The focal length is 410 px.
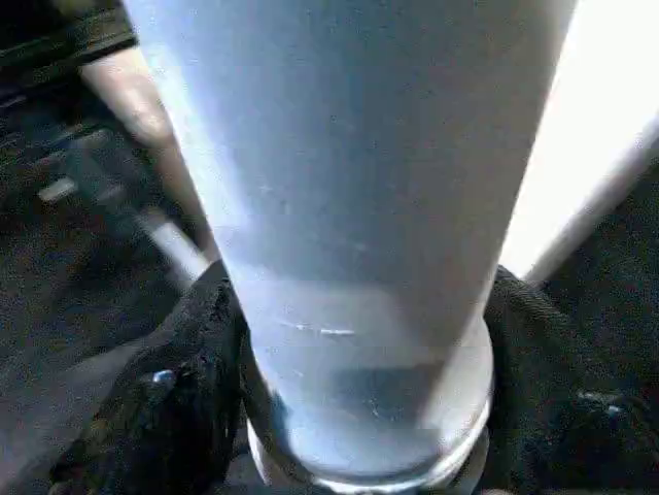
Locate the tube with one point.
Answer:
[349,207]

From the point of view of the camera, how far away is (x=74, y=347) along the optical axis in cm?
15.9

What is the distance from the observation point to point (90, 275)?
0.182 m

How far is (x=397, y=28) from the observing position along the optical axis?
33 millimetres

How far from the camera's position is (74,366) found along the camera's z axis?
0.503 ft

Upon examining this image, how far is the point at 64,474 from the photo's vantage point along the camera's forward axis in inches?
2.17

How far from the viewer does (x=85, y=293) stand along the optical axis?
17.6 centimetres
